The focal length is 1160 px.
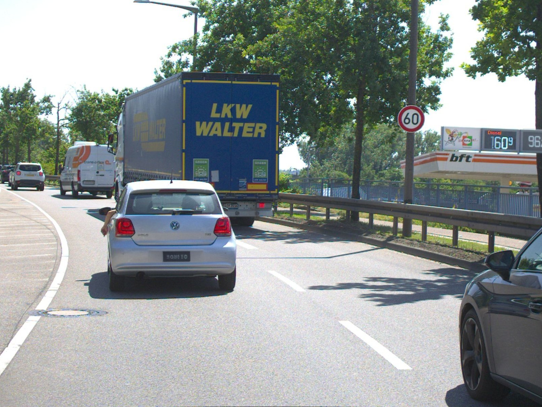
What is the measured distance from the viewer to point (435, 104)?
25375mm

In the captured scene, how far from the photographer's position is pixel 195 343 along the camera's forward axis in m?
10.6

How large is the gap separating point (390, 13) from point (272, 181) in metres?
5.35

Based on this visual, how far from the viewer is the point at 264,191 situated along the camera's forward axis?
29.6 m

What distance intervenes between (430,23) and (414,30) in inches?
38.3

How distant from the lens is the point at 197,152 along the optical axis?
94.8 ft

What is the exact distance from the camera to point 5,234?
88.0 ft

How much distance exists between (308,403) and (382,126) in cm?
2541

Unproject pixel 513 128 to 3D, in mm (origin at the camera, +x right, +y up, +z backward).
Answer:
(10470, 3217, -50343)

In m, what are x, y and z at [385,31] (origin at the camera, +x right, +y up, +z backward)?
(2.90, 4.34, -29.48)

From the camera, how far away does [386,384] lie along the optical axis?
867 centimetres

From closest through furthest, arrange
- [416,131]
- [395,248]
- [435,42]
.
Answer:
[395,248]
[416,131]
[435,42]

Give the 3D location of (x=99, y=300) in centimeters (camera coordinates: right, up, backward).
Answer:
(-209, -118, -1416)

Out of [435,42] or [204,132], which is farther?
[435,42]

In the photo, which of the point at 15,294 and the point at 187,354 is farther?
the point at 15,294

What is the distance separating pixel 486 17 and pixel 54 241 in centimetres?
1071

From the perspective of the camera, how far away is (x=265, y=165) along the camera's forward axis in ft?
97.0

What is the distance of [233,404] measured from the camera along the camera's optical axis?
26.0ft

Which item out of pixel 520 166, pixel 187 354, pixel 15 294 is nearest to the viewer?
pixel 187 354

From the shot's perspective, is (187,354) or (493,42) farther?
(493,42)

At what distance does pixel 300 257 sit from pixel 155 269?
6.97 m

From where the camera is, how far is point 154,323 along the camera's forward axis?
1205 cm

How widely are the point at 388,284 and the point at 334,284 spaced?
0.75 metres
